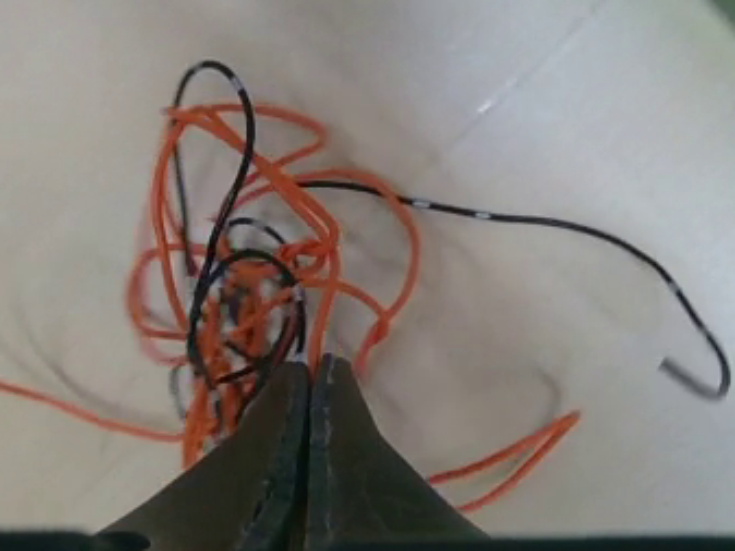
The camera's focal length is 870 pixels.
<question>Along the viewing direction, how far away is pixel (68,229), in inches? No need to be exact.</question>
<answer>9</answer>
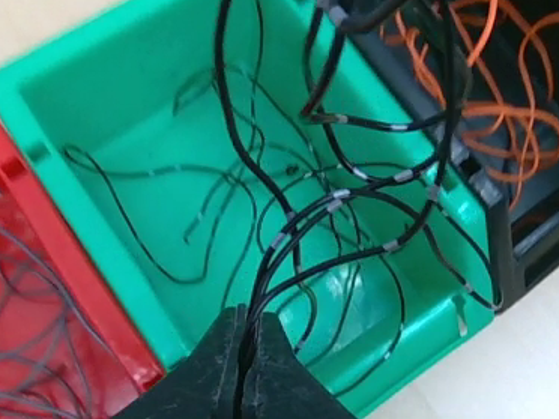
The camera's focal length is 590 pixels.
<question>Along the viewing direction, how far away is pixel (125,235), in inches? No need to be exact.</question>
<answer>11</answer>
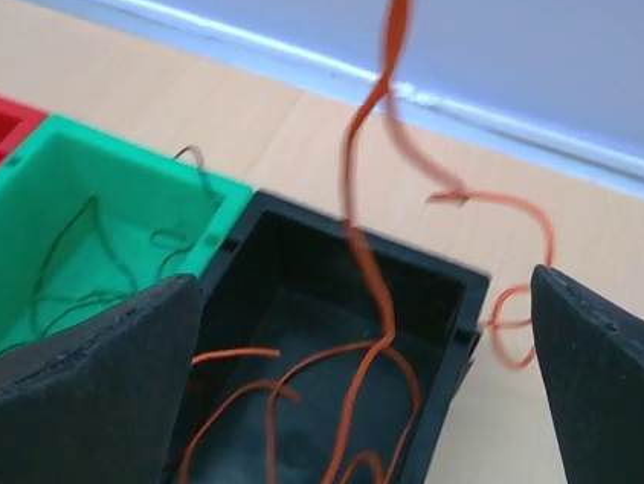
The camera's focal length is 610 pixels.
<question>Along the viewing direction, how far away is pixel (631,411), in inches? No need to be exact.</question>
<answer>3</answer>
